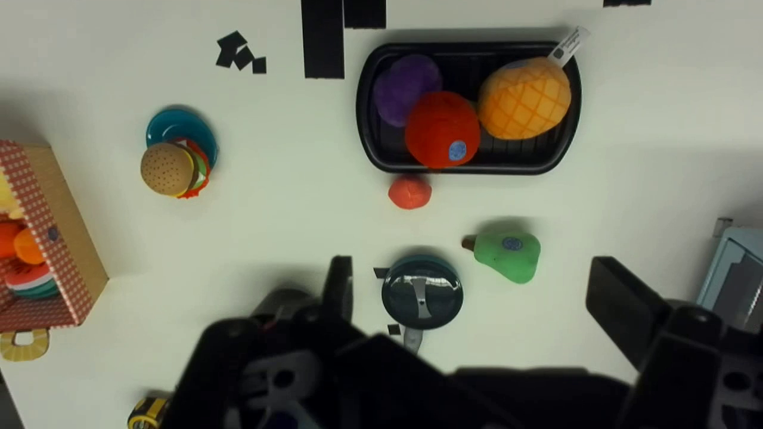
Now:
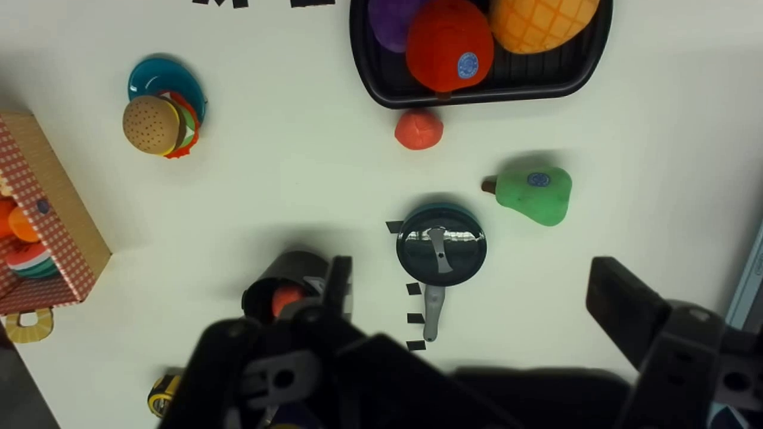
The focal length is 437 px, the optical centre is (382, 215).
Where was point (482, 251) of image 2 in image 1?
[459, 300]
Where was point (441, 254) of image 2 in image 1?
[422, 301]
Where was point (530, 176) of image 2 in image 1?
[505, 239]
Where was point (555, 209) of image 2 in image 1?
[525, 269]
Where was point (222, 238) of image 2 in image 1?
[218, 272]
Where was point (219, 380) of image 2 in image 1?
on the gripper
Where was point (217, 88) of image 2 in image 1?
[230, 139]
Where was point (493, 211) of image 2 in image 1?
[471, 267]
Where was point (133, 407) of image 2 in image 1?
[110, 428]
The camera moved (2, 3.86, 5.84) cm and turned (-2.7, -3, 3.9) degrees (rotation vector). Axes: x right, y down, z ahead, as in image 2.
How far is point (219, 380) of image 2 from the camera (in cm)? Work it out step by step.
Same point in image 1: it moves with the camera, so can't triangulate
Estimated depth ≈ 9.1 cm
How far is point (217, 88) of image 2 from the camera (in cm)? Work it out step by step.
Same point in image 1: (230, 139)
Lens distortion: small
With the camera's turn undone = (230, 139) rotated by (2.7, 3, -3.9) degrees = (249, 129)
Disparity in y = 129 − 88 = 41 px
Pixels from centre = 129 − 215 = -86 px
Depth = (focal length × move down − pixels from centre × move ahead) ÷ disparity = (437 × 3.86 − (-86) × 5.84) ÷ 41 = (1686.82 − (-502.24)) ÷ 41 = 2189.06 ÷ 41 = 53.4 cm
